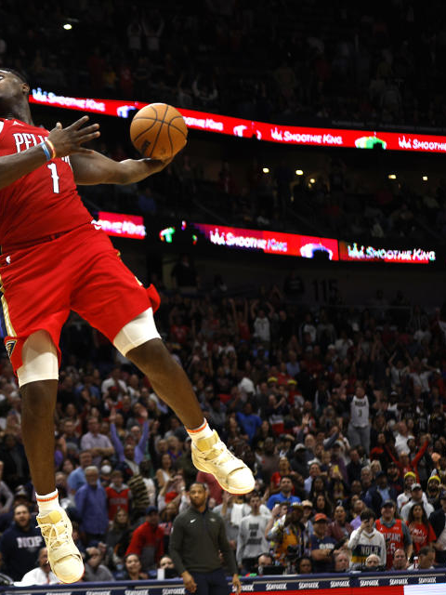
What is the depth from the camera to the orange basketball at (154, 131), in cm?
507.8
